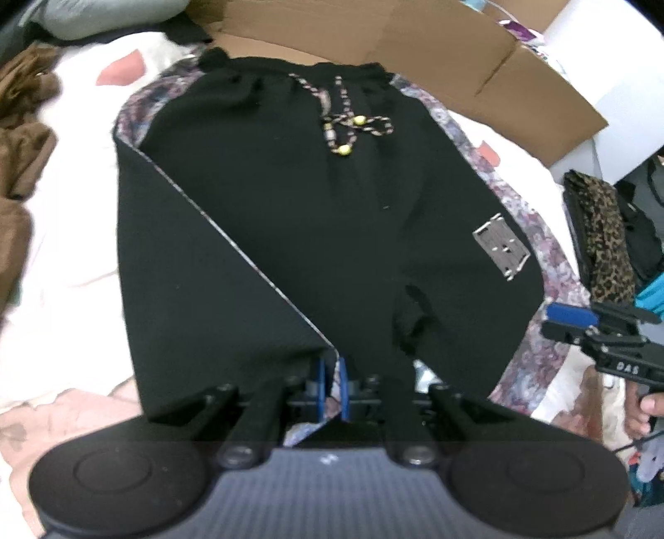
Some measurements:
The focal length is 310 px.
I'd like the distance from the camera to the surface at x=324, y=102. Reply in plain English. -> The image puts the surface at x=324, y=102 at a depth of 13.0 inches.
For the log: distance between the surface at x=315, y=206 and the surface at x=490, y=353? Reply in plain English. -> The surface at x=315, y=206 and the surface at x=490, y=353 are 9.4 inches apart.
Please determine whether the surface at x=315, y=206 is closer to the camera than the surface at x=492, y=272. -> Yep.
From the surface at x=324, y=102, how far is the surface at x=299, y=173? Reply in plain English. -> The surface at x=324, y=102 and the surface at x=299, y=173 sit about 4.4 inches from each other.
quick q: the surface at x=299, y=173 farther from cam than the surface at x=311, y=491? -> Yep.
